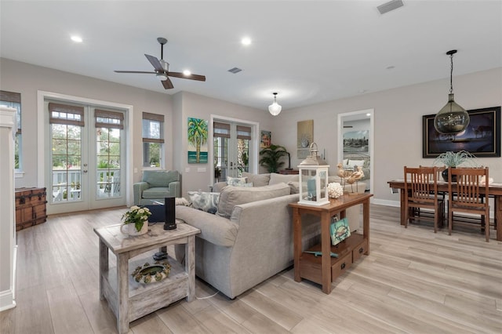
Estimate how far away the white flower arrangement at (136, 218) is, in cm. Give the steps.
Edge pixels: (148, 208), (136, 231)
True size ≈ 18.7 cm
Size in the image = √((148 − 136)² + (231 − 208)²) = 26 px
Focal length ≈ 230 px
Depth = focal length × true size ÷ size in the image = 230 × 18.7 ÷ 26 = 165.4 cm
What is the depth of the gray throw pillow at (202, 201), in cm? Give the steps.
Edge pixels: (188, 200), (218, 200)
True size ≈ 29.7 cm
Size in the image = 218 − 188 = 30 px
Depth = focal length × true size ÷ size in the image = 230 × 29.7 ÷ 30 = 227.7 cm
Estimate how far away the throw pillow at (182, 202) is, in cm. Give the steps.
Edge pixels: (175, 202), (189, 202)
True size ≈ 15.4 cm
Size in the image = 189 − 175 = 14 px
Depth = focal length × true size ÷ size in the image = 230 × 15.4 ÷ 14 = 253.0 cm
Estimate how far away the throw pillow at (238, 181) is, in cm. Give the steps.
Edge pixels: (227, 181), (247, 181)
True size ≈ 36.6 cm
Size in the image = 247 − 227 = 20 px
Depth = focal length × true size ÷ size in the image = 230 × 36.6 ÷ 20 = 420.9 cm
